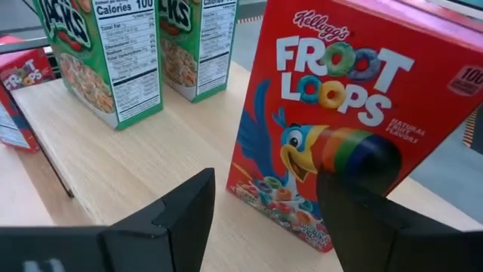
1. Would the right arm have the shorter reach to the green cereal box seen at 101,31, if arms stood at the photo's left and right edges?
No.
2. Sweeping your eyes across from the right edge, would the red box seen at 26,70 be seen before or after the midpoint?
After.
